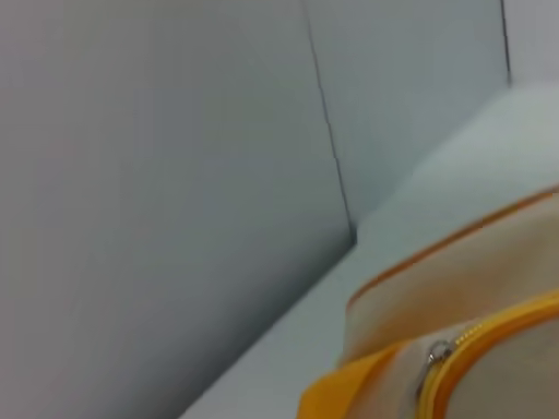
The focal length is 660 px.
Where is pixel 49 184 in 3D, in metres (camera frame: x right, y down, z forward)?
(-0.124, -0.013, 0.358)

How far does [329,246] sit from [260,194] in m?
0.099

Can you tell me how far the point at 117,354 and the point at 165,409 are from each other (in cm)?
5.6

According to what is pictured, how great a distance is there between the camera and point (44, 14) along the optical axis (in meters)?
0.352

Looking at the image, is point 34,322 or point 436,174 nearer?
point 34,322

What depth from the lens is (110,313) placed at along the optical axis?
392mm

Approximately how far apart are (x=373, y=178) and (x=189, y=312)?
0.252m

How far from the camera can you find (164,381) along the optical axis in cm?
42.6

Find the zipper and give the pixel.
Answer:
(437,351)

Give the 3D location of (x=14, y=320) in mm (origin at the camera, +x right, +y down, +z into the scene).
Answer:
(-138, 58, 345)

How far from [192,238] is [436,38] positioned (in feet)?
1.300

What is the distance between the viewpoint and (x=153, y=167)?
0.413 m

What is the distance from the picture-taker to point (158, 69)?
0.414 meters

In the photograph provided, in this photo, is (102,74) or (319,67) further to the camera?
(319,67)

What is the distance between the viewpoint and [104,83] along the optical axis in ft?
1.255

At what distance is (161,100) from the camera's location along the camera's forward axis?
0.416 metres

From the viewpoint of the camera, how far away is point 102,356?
1.274 ft

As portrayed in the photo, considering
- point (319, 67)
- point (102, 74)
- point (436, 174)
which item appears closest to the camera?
point (102, 74)
